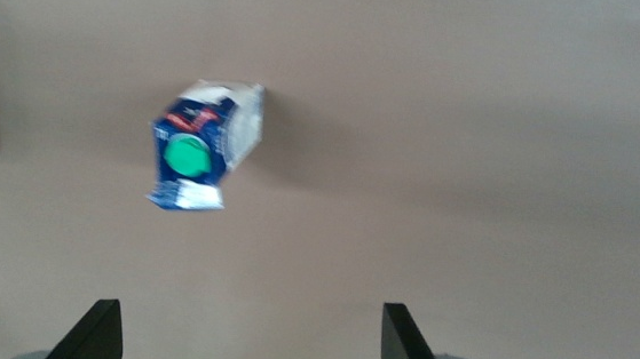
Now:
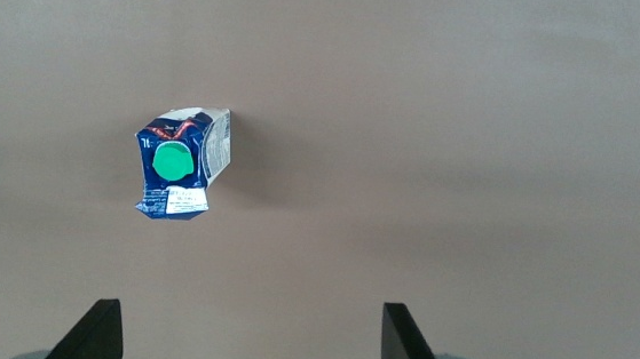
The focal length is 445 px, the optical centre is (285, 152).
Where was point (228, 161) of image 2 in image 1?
[257, 139]
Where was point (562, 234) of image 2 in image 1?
[615, 254]
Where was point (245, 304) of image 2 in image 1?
[264, 279]
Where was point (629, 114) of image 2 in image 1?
out of view
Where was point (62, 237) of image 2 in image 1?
[93, 194]
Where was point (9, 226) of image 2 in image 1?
[45, 179]
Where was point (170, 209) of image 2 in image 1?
[180, 202]
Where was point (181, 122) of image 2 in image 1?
[201, 110]
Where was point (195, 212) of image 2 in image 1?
[205, 207]
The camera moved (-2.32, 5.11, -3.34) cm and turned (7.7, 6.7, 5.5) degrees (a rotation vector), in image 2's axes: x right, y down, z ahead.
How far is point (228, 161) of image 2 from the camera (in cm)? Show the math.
In image 1: (257, 139)
Lens distortion: small
Corrected for the turn = (257, 139) rotated by (-7.7, -6.7, -5.5) degrees = (206, 205)
Disparity in y = 205 - 161 = 44 px
Pixels from centre = 205 - 152 = 53 px
Depth = (focal length * move down - pixels from centre * move ahead) / disparity = (445 * 5.11 - 53 * (-3.34)) / 44 = (2273.95 - (-177.02)) / 44 = 2450.97 / 44 = 55.7 cm
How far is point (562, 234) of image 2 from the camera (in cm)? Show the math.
In image 1: (615, 254)
Lens distortion: small
Corrected for the turn = (615, 254) rotated by (-7.7, -6.7, -5.5) degrees = (560, 280)
Disparity in y = 280 - 234 = 46 px
Pixels from centre = 280 - 152 = 128 px
Depth = (focal length * move down - pixels from centre * move ahead) / disparity = (445 * 5.11 - 128 * (-3.34)) / 46 = (2273.95 - (-427.52)) / 46 = 2701.47 / 46 = 58.7 cm
